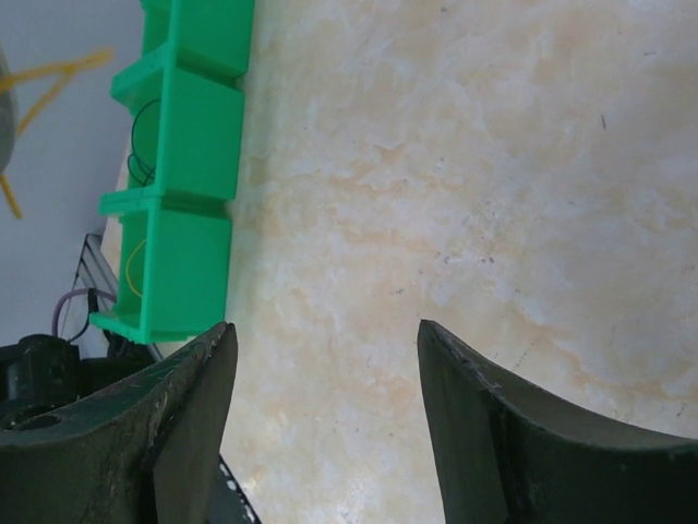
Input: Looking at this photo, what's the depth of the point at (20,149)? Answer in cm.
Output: about 62 cm
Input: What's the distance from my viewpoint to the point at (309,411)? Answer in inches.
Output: about 14 in
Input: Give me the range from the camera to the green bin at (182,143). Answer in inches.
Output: about 16 in
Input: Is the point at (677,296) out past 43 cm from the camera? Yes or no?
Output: no
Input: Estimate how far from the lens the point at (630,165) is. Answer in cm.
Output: about 22 cm
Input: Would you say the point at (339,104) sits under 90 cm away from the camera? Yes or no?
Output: yes
